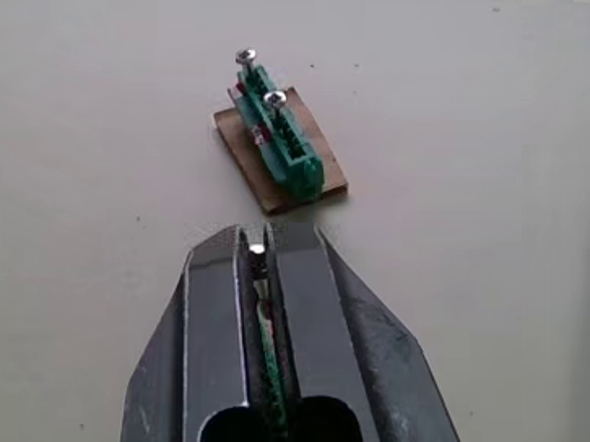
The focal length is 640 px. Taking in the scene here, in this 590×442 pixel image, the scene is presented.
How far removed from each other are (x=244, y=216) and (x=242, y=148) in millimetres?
21

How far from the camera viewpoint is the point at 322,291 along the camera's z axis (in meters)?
0.073

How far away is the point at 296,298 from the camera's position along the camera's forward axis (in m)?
0.073

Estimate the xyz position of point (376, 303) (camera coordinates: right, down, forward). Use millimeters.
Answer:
(9, 9, 74)

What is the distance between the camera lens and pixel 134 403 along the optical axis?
6.6 cm

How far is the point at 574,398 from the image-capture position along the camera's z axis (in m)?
0.131

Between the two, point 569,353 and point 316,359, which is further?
point 569,353

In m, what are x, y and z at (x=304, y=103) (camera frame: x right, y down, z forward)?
(0.002, -0.033, 0.179)

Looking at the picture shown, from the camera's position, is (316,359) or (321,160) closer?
(316,359)

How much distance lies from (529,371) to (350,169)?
6.3cm

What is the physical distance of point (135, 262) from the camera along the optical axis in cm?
15.1

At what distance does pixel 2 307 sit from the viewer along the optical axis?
5.59 inches

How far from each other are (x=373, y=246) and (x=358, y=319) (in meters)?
0.083

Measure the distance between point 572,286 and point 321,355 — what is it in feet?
0.325

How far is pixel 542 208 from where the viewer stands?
0.161 m

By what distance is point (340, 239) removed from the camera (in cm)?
15.4

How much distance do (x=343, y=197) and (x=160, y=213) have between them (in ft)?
0.151

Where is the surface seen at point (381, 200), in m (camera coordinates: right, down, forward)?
(0.021, -0.005, 0.161)

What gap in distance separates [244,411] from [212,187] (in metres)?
0.106

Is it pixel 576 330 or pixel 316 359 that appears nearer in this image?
pixel 316 359

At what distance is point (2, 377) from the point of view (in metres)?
0.132
